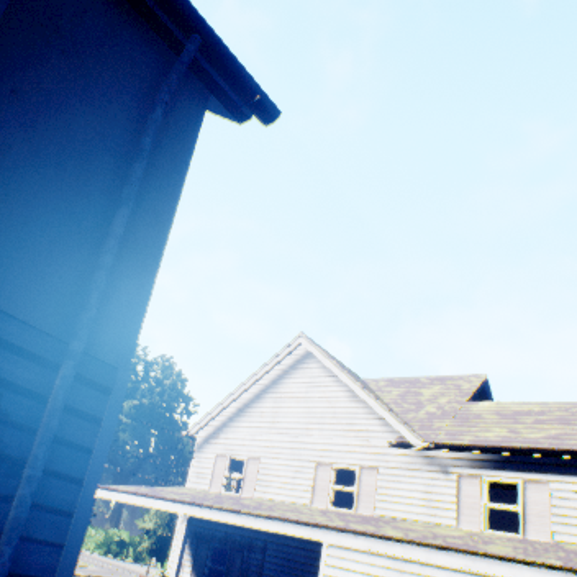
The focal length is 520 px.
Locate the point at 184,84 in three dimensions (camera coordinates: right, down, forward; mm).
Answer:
(-1110, -2100, 5415)

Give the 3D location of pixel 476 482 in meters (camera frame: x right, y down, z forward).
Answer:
(5.45, 5.88, 16.66)

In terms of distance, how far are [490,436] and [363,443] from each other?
4.12 meters

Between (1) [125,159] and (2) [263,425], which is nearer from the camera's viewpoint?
(1) [125,159]

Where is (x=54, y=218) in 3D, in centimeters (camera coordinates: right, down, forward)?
(-183, -54, 387)

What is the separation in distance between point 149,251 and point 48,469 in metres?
2.06

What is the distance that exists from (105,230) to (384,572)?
10.8m

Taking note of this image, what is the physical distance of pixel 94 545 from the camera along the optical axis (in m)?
61.8

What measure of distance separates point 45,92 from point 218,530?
65.7ft

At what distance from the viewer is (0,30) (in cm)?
373

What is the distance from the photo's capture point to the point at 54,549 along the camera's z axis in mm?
3444

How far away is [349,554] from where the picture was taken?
12.4 metres

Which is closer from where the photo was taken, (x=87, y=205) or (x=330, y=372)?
(x=87, y=205)

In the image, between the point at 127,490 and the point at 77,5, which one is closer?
the point at 77,5

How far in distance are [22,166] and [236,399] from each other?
2048 centimetres

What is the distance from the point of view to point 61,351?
374 centimetres

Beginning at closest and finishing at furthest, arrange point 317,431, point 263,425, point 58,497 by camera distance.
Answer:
point 58,497
point 317,431
point 263,425

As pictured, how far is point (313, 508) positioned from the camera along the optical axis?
58.3 feet

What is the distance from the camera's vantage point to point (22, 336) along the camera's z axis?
3.49 meters

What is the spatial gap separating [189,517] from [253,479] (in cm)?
546

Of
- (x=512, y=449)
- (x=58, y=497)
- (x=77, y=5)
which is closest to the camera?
(x=58, y=497)

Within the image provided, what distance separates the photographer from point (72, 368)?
365 centimetres

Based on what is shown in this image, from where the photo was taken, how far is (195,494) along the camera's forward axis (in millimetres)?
18906
